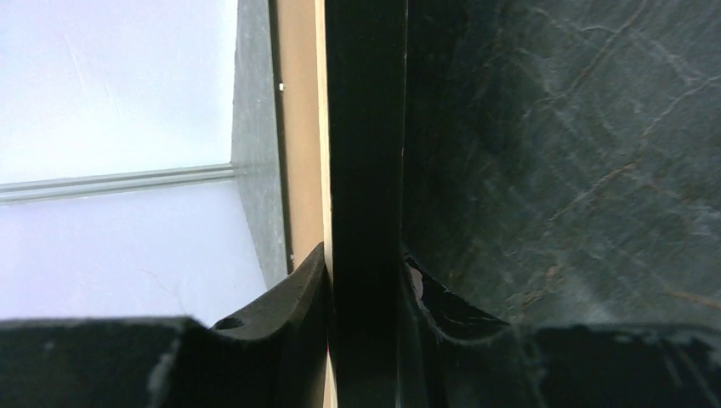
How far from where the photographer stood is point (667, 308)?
0.386 ft

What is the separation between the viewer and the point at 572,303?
0.481 ft

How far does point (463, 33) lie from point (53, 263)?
820 millimetres

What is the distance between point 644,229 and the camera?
0.393 ft

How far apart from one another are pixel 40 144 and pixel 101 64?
0.217 meters

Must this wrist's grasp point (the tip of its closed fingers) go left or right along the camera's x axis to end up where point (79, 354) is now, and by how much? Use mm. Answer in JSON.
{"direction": "left", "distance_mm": 23}

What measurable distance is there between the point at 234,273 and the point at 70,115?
1.328 ft

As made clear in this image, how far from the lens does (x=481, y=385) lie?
0.151 feet

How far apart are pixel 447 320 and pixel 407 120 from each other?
0.167m

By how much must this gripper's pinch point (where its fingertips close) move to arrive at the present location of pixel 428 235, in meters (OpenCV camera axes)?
(0.039, 0.000, 0.075)

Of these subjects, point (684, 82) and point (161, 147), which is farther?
point (161, 147)

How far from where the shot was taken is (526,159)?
155 mm

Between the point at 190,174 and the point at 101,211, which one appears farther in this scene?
the point at 190,174

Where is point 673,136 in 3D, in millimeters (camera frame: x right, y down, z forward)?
(92, -21, 109)

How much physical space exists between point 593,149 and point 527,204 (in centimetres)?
3.6

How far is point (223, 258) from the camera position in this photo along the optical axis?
774 mm

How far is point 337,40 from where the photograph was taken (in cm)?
8.4

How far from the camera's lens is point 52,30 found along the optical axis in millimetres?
524

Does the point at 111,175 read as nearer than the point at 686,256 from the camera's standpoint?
No

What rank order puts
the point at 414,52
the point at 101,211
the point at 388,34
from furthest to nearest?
the point at 101,211, the point at 414,52, the point at 388,34

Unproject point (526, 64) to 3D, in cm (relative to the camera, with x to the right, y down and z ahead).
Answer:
(6.5, -5.7, 14.8)

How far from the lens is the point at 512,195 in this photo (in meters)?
0.165

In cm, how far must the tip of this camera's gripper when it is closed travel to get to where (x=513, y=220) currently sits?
7.1

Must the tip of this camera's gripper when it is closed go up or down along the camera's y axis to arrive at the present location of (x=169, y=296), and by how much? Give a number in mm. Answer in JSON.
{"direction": "down", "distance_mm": 156}

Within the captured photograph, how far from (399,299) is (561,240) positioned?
0.265 ft

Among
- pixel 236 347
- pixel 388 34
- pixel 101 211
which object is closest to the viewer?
pixel 236 347

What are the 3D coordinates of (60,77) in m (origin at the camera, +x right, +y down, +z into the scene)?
(-0.487, -0.203, 0.580)
